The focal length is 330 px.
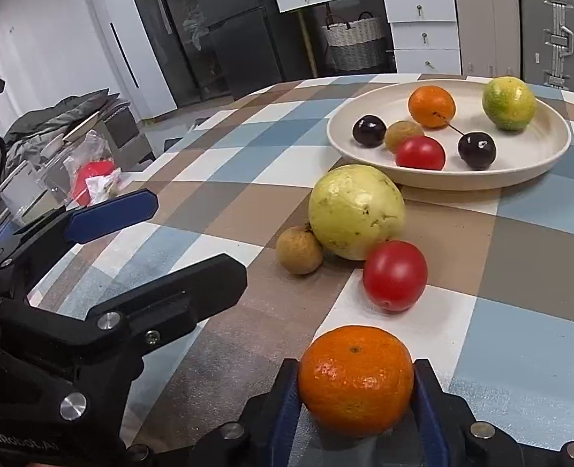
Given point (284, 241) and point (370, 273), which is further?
point (284, 241)

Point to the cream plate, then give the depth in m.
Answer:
[544,162], 0.172 m

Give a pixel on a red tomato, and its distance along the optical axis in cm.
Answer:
[394,275], 15.1 cm

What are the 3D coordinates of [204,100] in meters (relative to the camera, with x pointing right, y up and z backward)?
(-0.853, 1.319, -3.012)

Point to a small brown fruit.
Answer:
(299, 250)

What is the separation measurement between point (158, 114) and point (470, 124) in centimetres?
389.4

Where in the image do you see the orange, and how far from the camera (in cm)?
[355,381], 9.8 cm

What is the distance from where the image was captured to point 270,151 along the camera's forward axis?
37.2 centimetres

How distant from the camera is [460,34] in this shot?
140.6 centimetres

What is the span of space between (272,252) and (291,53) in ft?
7.687

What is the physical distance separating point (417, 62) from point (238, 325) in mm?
2001

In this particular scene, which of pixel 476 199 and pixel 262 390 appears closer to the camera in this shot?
pixel 262 390

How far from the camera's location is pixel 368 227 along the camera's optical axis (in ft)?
0.545

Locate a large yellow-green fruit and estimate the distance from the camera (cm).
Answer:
(355, 211), 16.7 cm

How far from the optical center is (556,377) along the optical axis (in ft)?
0.337

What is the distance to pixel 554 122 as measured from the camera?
8.70 inches

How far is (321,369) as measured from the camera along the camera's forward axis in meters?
0.106

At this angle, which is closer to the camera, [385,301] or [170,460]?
[170,460]

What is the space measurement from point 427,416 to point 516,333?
86mm

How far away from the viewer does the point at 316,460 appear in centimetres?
12.0

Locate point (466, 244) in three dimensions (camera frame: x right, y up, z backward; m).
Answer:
(0.109, -0.004, -0.181)

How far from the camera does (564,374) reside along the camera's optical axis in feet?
0.334
